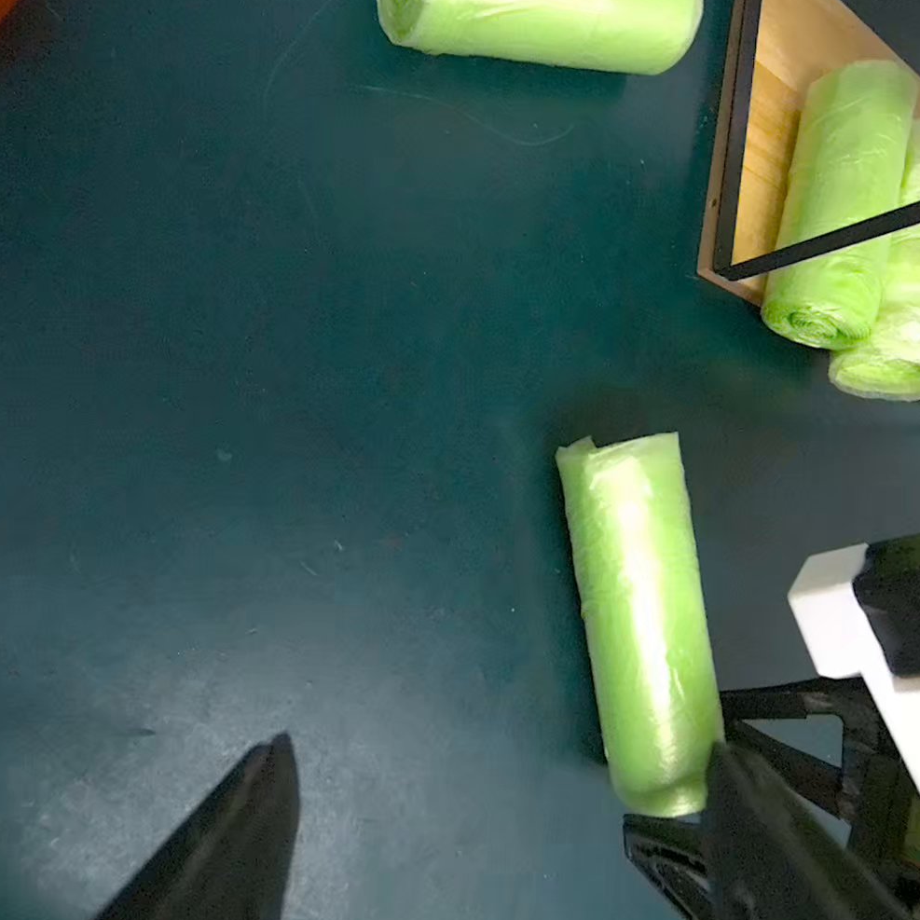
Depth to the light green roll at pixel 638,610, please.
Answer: 23 cm.
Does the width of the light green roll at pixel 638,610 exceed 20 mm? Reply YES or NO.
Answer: YES.
